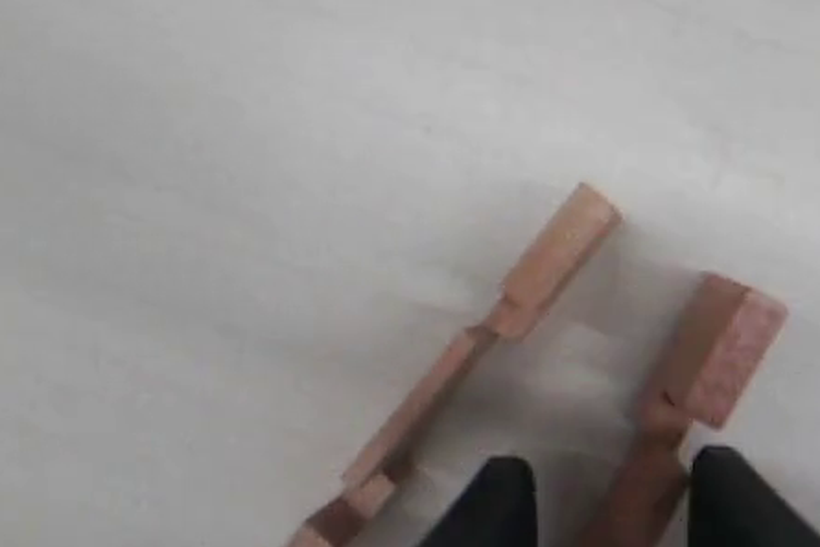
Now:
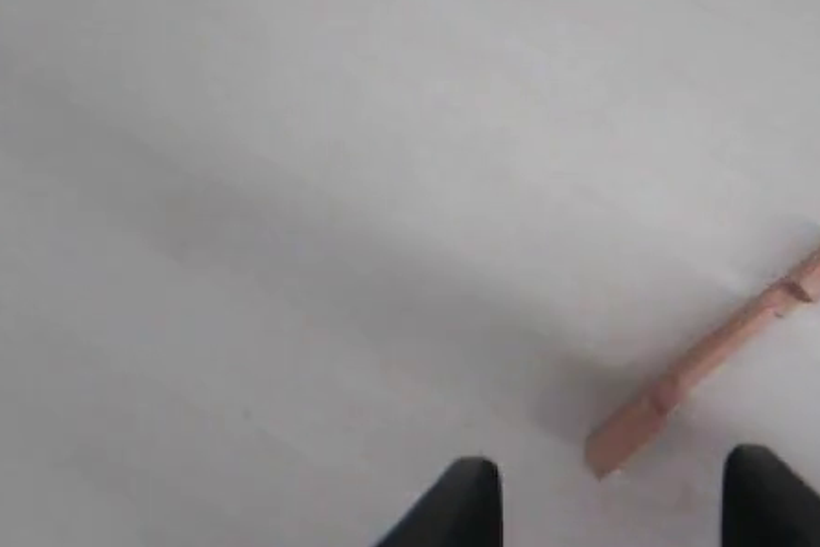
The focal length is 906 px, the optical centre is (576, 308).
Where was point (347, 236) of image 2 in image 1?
out of view
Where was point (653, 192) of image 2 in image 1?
[334, 176]
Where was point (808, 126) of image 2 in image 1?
[542, 36]
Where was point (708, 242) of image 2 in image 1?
[429, 234]
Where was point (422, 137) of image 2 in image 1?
out of view
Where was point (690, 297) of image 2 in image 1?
[417, 321]
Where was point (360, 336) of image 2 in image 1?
out of view
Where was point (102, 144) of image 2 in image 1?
out of view
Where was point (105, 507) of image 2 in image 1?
out of view
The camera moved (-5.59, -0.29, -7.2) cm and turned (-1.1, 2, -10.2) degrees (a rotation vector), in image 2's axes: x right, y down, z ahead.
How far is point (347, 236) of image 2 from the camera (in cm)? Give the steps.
Match in image 1: out of view, so can't triangulate
Depth by eye ≈ 21.4 cm
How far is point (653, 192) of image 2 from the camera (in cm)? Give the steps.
Match in image 1: (334, 176)
Lens distortion: small
With the camera's turn undone = (334, 176) rotated by (1.1, -2, 10.2) degrees = (328, 113)
Disparity in x = 328 − 653 = -325 px
Pixels from centre = 328 − 576 = -248 px
Depth = (focal length × move right − pixels from centre × move ahead) / disparity = (906 × (-5.59) − (-248) × (-7.2)) / (-325) = (-5064.54 − 1785.6) / (-325) = -6850.14 / (-325) = 21.1 cm
